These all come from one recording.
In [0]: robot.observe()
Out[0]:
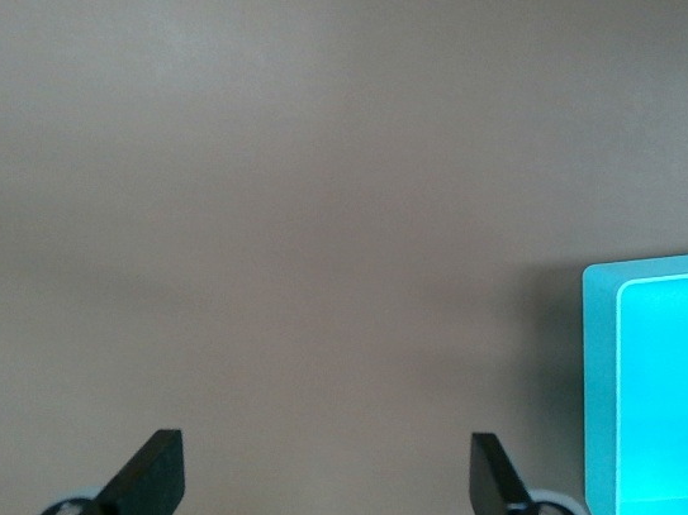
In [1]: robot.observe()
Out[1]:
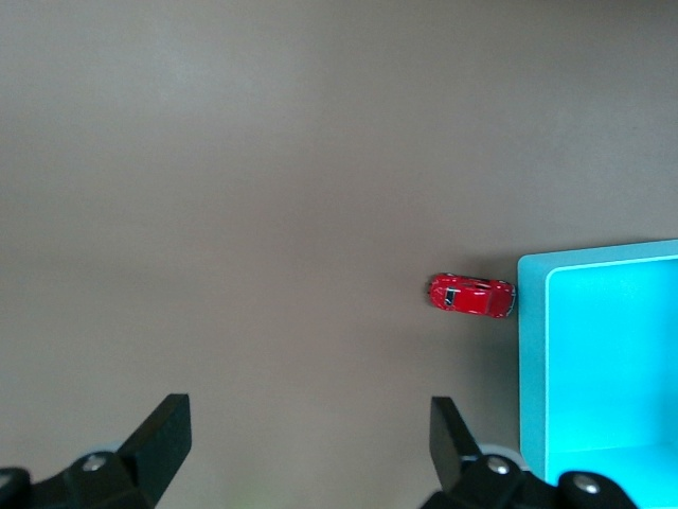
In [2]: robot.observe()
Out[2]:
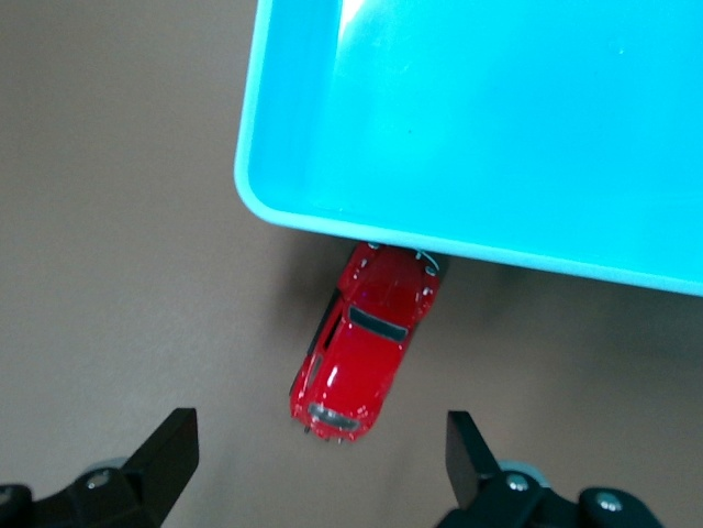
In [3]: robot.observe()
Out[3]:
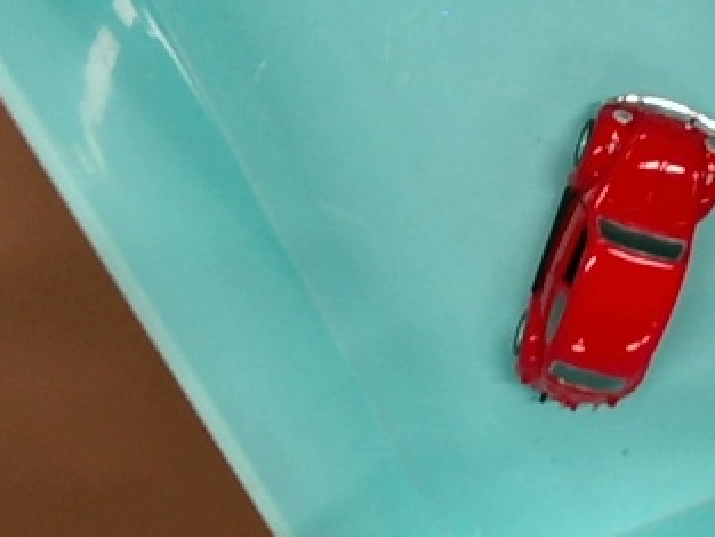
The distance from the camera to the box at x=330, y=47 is 29.4 cm.
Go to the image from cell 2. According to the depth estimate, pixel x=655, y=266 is 23.6 cm from the camera.
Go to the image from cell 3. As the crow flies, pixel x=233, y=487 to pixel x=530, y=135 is 17.5 cm.
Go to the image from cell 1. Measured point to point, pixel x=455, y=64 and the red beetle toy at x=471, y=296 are 27.9 cm apart.
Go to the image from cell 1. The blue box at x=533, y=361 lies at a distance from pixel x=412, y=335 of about 15.2 cm.
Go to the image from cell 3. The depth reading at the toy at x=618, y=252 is 26.8 cm.
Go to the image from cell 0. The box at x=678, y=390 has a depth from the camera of 53.6 cm.
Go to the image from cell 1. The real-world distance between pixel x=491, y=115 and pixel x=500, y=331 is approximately 28.1 cm.
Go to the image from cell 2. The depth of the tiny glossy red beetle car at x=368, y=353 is 20.4 cm.
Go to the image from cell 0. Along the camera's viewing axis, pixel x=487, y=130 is 49.2 cm out.
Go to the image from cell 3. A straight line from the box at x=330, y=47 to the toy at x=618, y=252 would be 11.3 cm long.
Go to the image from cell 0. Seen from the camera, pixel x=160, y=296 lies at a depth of 55.4 cm.
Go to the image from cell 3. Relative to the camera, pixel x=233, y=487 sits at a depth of 34.8 cm.
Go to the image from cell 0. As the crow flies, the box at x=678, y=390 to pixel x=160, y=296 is 59.6 cm.
